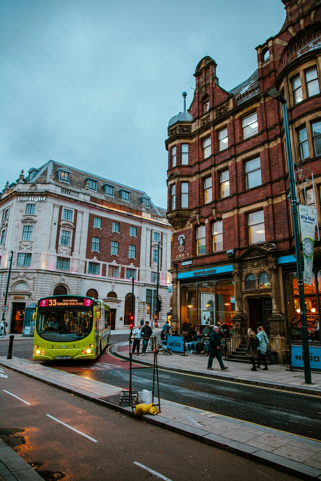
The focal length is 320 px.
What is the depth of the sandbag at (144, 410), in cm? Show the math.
Endpoints: (135, 409), (152, 404)
True size ≈ 36.1 cm
Size in pixels = √((152 - 135)² + (409 - 404)²) = 18 px
Depth = focal length · true size / size in pixels = 320 · 36.1 / 18 = 641.8 cm
